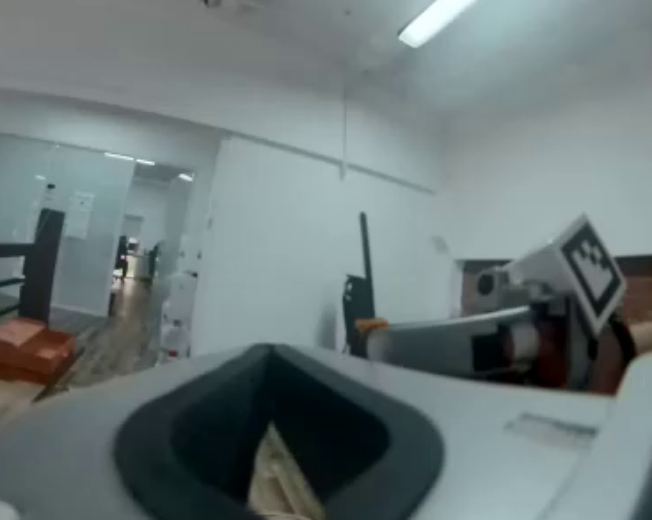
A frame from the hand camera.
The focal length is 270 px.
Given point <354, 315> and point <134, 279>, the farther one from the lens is point <134, 279>.
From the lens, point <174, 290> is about 2.94 m away.
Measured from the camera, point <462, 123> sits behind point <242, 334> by 0.88 m.
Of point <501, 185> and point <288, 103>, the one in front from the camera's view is point <288, 103>.
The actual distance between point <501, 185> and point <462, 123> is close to 0.98 m.
